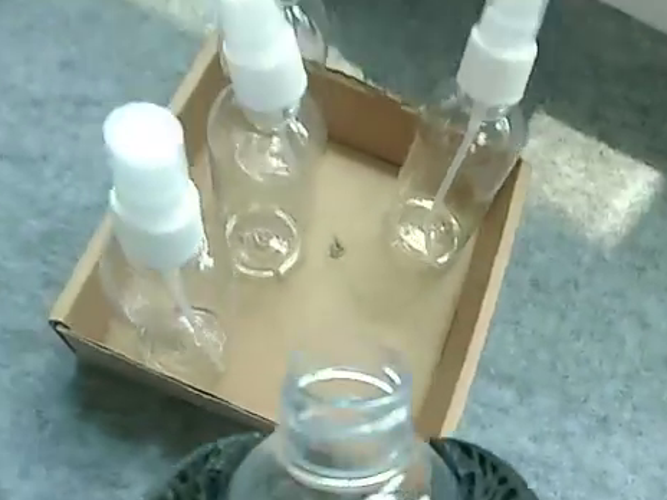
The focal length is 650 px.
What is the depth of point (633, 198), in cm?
34.7
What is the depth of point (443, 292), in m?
0.307
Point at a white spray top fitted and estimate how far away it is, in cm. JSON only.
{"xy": [155, 201], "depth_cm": 15.6}
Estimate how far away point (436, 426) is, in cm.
25.0
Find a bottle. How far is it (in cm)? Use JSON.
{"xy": [266, 130], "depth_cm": 21.0}
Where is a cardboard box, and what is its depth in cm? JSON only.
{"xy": [439, 323], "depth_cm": 30.1}
